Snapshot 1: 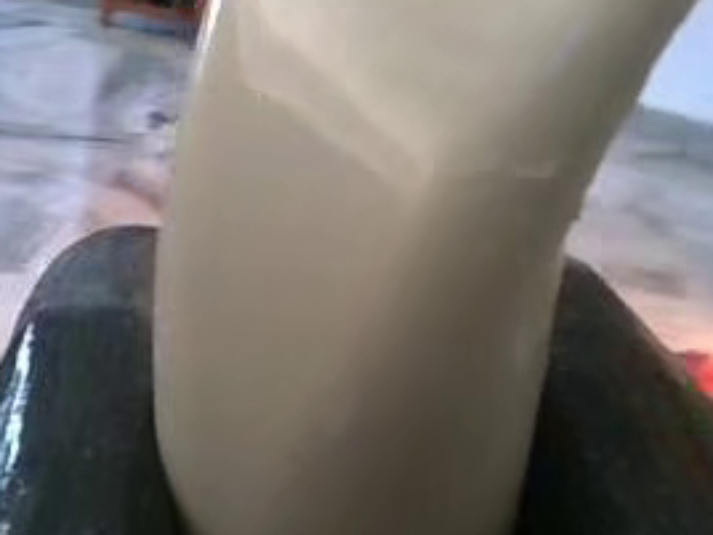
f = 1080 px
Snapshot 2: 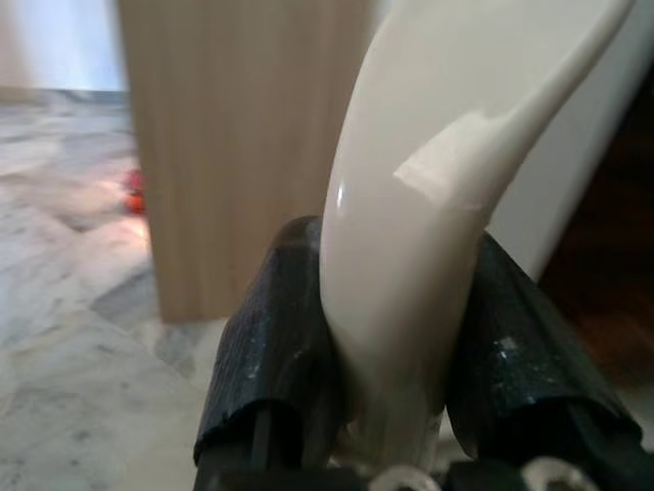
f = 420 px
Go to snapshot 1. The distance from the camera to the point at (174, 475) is 0.061 m.
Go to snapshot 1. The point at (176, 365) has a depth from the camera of 0.059 m.
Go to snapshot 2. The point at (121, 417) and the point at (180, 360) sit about 0.169 m from each other.
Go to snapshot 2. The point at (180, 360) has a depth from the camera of 0.976 m.
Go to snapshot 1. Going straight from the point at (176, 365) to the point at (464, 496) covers 0.017 m.
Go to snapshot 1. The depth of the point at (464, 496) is 0.060 m.
